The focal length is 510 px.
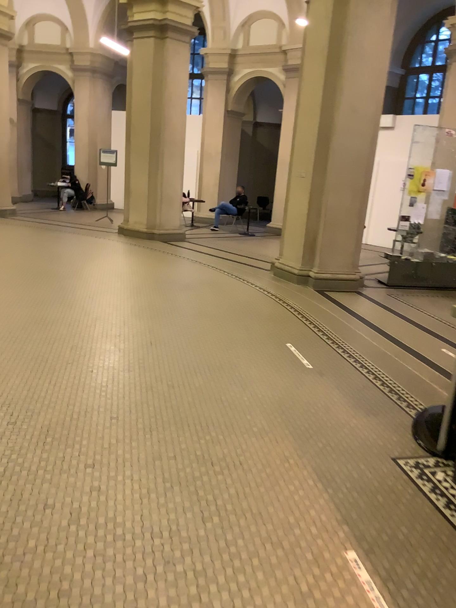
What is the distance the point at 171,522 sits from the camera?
226cm

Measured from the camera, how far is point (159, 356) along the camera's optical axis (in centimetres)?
418

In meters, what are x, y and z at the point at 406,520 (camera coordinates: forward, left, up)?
(2.42, -0.85, -1.06)

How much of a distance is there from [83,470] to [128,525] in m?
0.48

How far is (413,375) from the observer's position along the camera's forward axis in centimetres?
426

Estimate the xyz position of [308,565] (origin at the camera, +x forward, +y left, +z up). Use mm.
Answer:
(2084, -336, -1103)

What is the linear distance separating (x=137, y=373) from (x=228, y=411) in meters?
0.84

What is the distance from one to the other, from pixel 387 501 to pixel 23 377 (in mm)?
2510

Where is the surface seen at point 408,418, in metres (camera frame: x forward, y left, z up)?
(3.53, -1.26, -0.84)

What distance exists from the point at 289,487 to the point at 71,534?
3.55ft

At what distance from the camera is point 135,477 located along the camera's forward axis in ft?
8.41

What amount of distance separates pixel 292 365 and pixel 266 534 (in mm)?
2076

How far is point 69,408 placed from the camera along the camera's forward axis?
3.19m

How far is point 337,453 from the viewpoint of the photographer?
2941mm

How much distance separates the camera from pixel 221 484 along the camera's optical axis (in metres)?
2.57

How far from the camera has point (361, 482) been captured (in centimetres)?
269

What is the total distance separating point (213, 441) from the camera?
9.71ft
